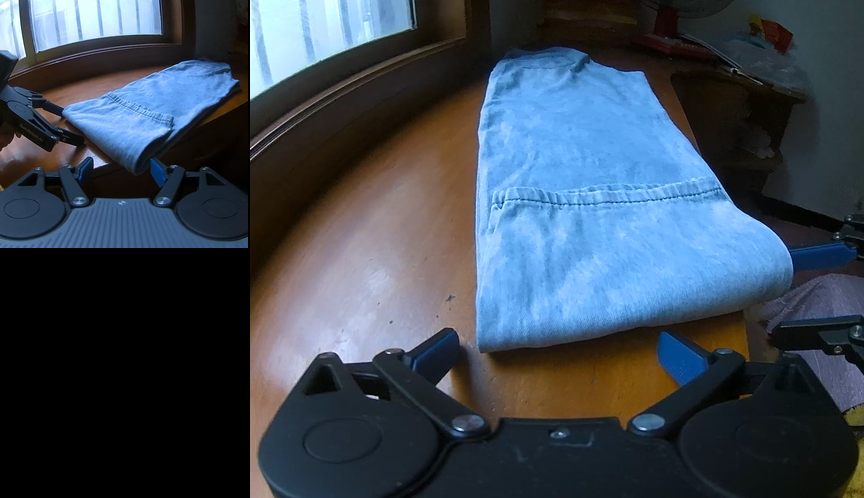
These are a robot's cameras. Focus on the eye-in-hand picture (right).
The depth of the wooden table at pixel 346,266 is 19.0 cm.
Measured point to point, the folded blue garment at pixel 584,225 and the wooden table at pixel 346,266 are 17.7 cm apart.
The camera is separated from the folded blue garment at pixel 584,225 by 19.7 cm.
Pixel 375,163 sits 28.9 cm from the camera.
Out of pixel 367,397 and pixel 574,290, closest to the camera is pixel 367,397.
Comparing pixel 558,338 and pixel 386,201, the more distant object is pixel 386,201.
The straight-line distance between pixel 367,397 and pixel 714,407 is 8.6 cm.
